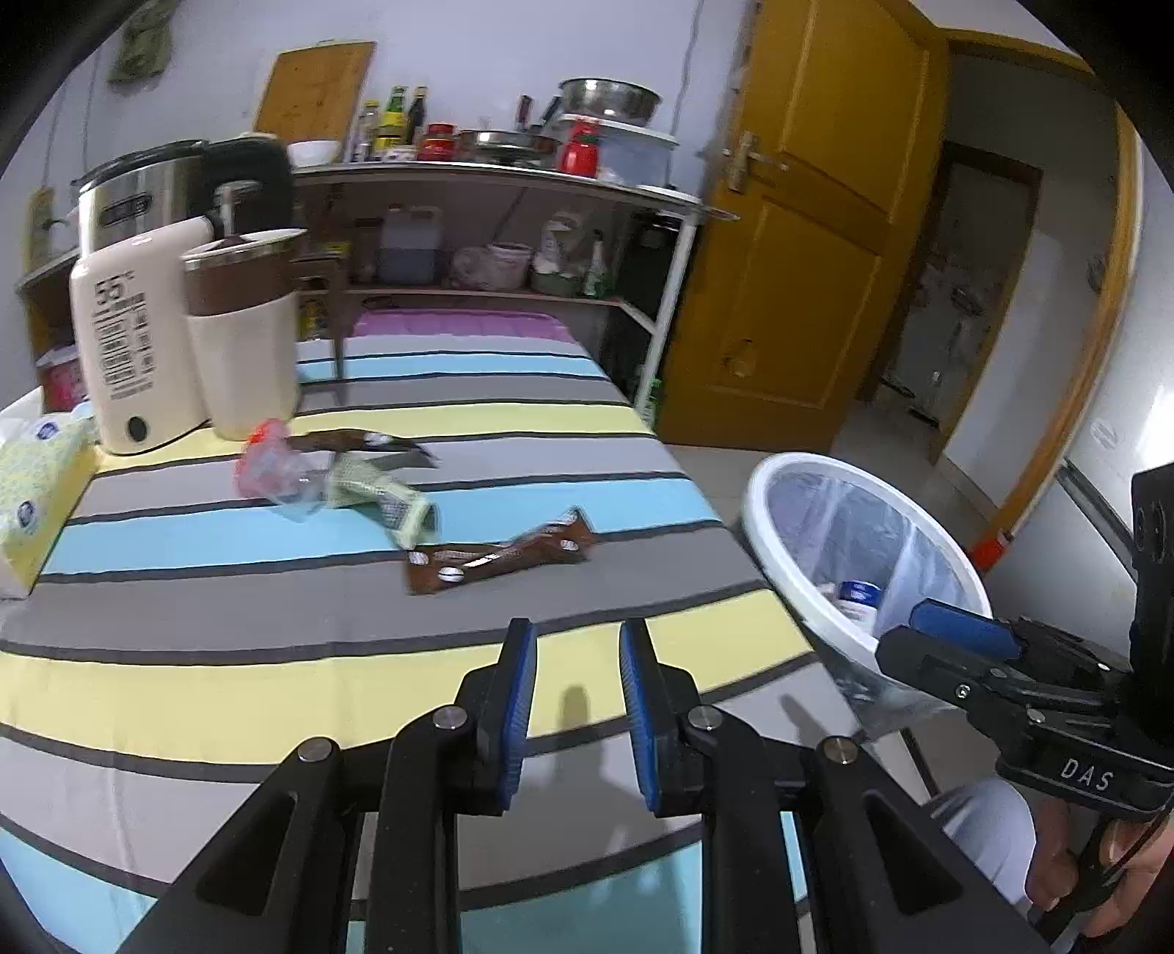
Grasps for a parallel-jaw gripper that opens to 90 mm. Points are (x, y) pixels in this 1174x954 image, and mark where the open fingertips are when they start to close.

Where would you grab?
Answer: [[351, 563], [426, 487]]

